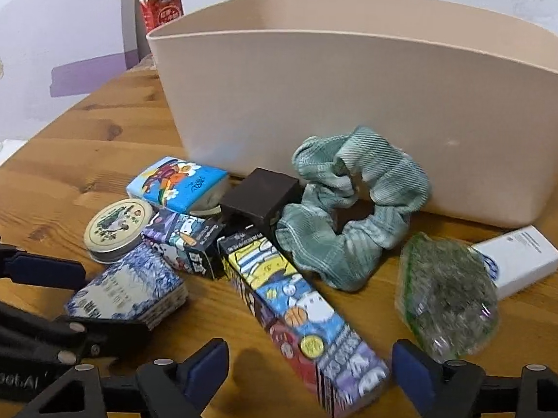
Query: What does the cartoon box at (328,355) measure across?
(A) 0.02 m
(B) 0.03 m
(C) 0.05 m
(D) 0.09 m
Result: (B)
Query: Tell me which of the cartoon box at (328,355) and the white box at (522,256) is more distant from the lens.
(A) the white box
(B) the cartoon box
Result: (A)
Query: What is the depth value of the blue cartoon packet at (182,186)?
(A) 0.36 m
(B) 0.14 m
(C) 0.23 m
Result: (C)
